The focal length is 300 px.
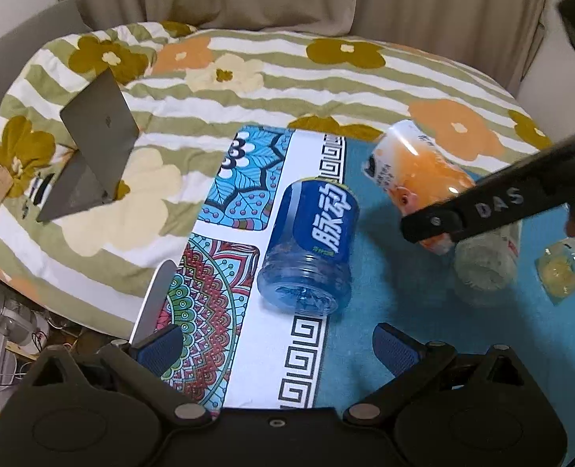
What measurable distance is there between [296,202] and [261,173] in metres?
0.11

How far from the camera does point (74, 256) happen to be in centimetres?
47.9

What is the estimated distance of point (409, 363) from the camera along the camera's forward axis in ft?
0.33

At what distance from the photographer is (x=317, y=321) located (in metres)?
0.22

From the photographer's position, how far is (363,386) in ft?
0.63

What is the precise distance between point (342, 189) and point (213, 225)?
12.1 centimetres

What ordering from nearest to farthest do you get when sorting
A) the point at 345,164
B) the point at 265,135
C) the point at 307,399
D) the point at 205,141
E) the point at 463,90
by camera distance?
the point at 307,399 → the point at 345,164 → the point at 265,135 → the point at 205,141 → the point at 463,90

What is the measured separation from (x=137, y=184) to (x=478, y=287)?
595mm

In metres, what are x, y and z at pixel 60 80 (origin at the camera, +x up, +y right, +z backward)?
(0.528, -0.730, -0.653)

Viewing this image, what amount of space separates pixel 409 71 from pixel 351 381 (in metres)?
0.97

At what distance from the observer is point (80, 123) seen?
0.41 meters

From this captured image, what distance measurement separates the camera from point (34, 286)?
0.50m

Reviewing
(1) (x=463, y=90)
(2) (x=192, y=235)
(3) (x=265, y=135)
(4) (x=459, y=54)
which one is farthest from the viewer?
(4) (x=459, y=54)

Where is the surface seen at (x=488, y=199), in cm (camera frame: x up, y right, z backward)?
(1.8, 9.2, -11.2)

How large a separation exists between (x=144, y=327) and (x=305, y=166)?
22.1cm

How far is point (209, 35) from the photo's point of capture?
0.93 meters

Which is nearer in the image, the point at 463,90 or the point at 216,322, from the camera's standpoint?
the point at 216,322

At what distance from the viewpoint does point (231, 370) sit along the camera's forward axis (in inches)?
7.71

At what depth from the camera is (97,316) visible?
518 millimetres

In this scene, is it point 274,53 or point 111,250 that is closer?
point 111,250

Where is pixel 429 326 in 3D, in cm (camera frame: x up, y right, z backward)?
(-7.4, 11.9, -21.6)

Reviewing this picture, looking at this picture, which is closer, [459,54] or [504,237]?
[504,237]

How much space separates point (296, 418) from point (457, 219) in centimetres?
11.6
